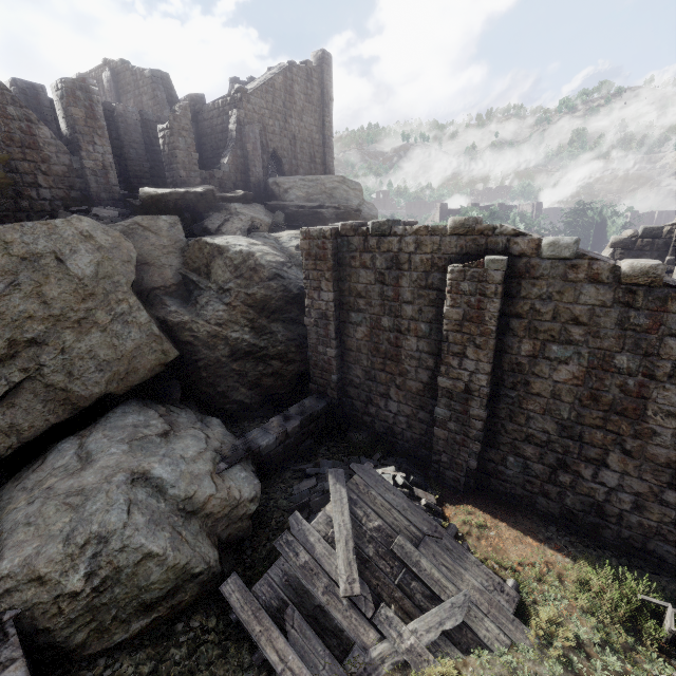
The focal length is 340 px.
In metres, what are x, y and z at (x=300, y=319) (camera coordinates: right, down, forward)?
(-1.50, -0.74, 13.52)

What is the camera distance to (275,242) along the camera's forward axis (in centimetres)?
1584

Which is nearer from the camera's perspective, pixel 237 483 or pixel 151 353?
pixel 237 483

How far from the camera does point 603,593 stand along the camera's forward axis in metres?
7.02

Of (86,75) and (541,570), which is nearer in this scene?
(541,570)

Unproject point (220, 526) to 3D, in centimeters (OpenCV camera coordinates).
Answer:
(-273, 437, 783)

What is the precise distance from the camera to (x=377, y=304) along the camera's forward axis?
34.3 ft

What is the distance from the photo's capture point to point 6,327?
379 inches

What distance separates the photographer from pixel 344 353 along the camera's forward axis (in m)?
11.9

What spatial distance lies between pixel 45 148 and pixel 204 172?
7679 millimetres

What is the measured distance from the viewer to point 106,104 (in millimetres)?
19656

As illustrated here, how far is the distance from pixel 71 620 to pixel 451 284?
10.0m

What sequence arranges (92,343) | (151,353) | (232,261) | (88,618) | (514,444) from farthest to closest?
1. (232,261)
2. (151,353)
3. (92,343)
4. (514,444)
5. (88,618)

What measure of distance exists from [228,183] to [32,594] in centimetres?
2148

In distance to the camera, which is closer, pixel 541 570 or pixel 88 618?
pixel 88 618

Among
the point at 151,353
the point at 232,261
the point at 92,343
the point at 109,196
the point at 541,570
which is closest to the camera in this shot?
the point at 541,570

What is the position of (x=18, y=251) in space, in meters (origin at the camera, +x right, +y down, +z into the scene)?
(-9.66, -2.60, 10.22)

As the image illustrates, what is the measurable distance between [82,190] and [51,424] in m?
11.1

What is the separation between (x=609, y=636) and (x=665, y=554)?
2741 millimetres

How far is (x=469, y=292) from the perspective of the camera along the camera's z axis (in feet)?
27.2

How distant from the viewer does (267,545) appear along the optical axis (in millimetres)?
8062

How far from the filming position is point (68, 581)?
5.92 metres

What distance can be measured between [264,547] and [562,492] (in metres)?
7.59
